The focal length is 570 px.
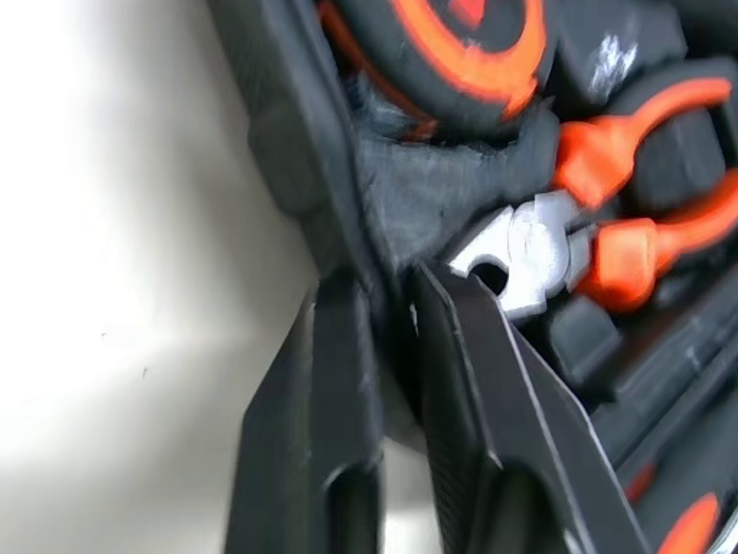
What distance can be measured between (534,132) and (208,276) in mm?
75

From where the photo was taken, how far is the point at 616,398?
11.5 cm

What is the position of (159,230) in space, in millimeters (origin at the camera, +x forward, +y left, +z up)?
(101, 38, 8)

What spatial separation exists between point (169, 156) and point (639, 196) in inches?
4.56

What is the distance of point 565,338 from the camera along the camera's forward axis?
0.383 feet

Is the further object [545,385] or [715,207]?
[715,207]

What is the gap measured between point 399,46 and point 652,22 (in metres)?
0.092

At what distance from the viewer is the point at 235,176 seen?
4.15 inches

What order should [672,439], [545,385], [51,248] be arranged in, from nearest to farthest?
1. [545,385]
2. [51,248]
3. [672,439]

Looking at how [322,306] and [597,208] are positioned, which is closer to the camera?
[322,306]

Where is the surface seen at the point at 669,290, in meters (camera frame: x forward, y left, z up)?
(0.138, -0.073, -0.003)

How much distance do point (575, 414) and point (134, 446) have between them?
71 millimetres

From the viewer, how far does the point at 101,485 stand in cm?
9.1

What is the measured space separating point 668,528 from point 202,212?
0.380 feet

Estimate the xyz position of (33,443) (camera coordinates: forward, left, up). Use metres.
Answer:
(0.088, 0.053, -0.026)

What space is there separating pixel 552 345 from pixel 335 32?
0.072m

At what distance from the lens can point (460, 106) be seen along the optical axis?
10.2 centimetres

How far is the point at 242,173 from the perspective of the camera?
106mm

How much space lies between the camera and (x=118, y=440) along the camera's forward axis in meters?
0.093

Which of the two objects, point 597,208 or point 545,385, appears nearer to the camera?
point 545,385

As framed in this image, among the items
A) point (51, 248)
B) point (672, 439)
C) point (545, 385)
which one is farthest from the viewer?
point (672, 439)

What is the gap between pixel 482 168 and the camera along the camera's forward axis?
112 millimetres

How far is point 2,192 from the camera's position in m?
0.092
